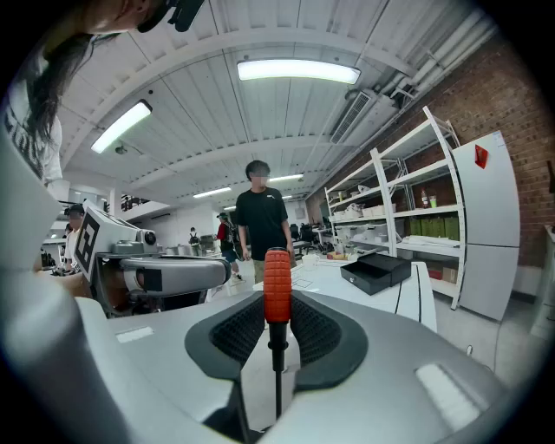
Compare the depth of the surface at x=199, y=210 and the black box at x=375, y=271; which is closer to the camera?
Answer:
the black box at x=375, y=271
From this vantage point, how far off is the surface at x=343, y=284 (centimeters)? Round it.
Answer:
59 cm
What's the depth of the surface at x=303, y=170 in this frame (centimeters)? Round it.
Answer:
417 cm
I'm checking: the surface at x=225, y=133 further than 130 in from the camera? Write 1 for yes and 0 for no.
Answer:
0
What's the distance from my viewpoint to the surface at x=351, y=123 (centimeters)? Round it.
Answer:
173 cm
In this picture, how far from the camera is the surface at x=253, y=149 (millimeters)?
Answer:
2466 mm
